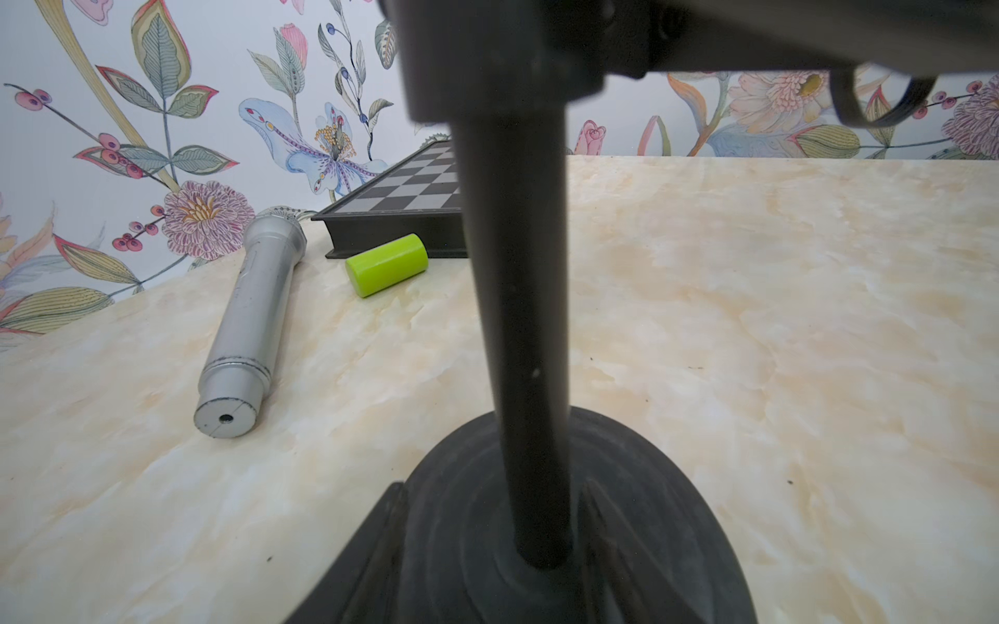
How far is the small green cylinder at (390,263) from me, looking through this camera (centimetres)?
Its depth is about 26.8 cm.
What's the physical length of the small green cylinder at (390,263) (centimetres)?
My estimate is 6.0 cm.
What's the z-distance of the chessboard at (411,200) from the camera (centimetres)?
The camera is 33.3 cm from the chessboard at (411,200).
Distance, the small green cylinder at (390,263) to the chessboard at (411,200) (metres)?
I get 0.091 m.
